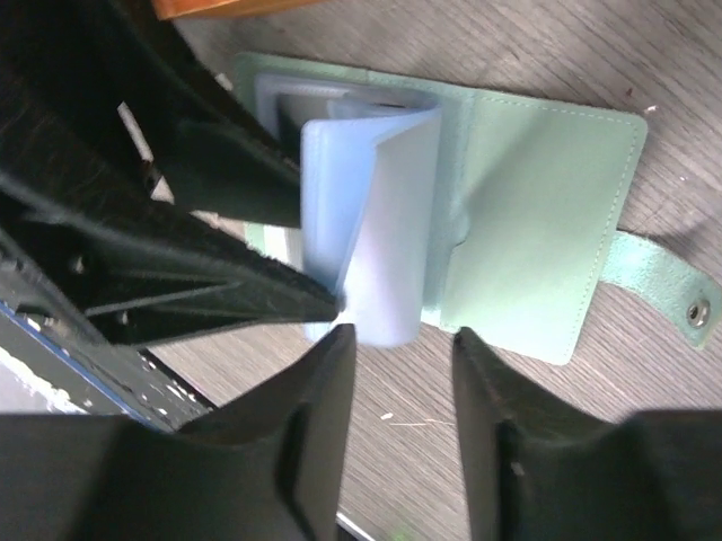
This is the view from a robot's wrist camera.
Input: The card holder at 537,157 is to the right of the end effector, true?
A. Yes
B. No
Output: A
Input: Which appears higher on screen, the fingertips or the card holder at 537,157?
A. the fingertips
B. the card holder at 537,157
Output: B
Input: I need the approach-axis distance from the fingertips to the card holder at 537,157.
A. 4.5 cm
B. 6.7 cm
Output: B
